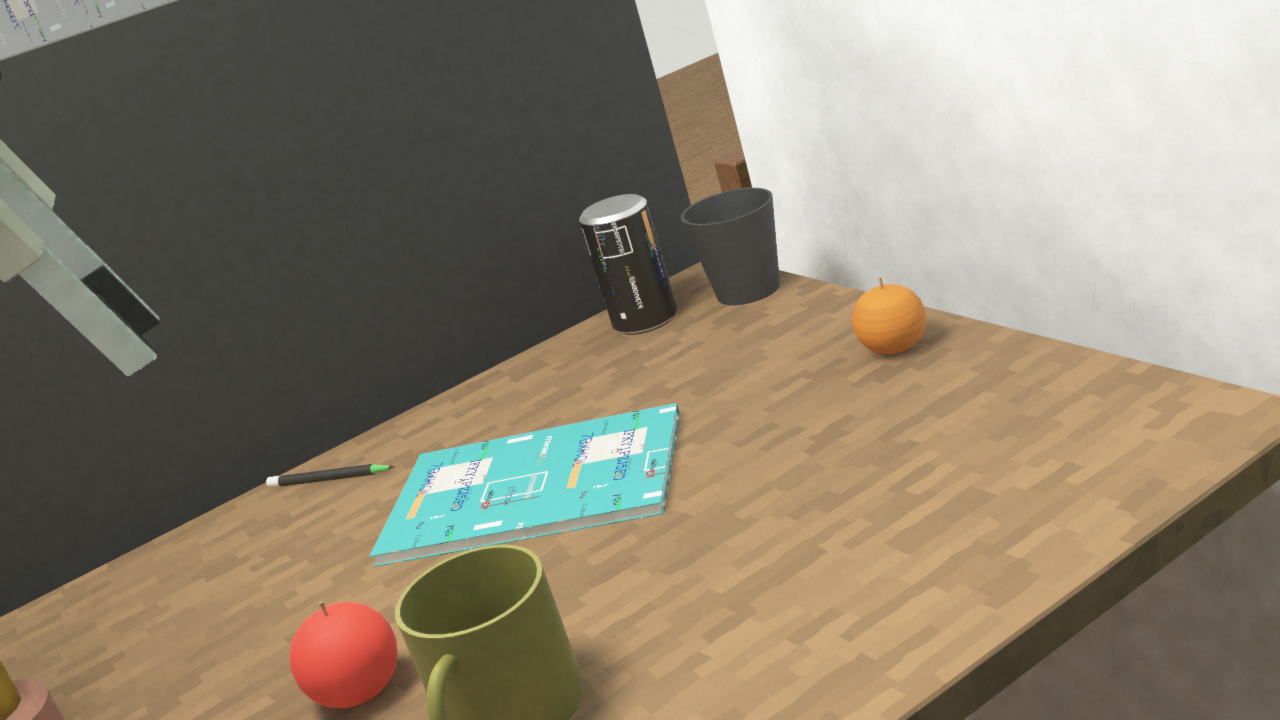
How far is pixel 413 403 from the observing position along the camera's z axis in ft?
4.41

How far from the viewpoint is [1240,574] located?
1.12 meters

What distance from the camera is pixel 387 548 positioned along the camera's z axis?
3.397ft

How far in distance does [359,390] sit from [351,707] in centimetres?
48.1

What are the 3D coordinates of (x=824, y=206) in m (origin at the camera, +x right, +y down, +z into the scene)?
(0.187, -0.155, 1.375)

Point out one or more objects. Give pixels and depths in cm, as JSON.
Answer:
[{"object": "can", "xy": [628, 264], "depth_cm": 127.2}, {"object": "pen", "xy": [325, 475], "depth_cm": 119.4}]

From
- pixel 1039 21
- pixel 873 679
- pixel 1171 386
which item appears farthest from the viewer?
pixel 1039 21

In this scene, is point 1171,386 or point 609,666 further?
point 1171,386

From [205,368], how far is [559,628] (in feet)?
1.85

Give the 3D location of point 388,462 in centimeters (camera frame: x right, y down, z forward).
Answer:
(-22.2, 9.0, 120.0)

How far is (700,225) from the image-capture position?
4.145 ft

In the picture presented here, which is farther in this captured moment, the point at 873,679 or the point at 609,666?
the point at 609,666

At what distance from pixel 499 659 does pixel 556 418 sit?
43.5cm

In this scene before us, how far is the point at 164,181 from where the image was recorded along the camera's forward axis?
1172 mm

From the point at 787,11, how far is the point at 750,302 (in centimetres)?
27.7

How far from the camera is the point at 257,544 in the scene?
3.692ft

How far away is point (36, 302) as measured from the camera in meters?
1.14

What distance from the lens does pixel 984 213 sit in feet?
3.88
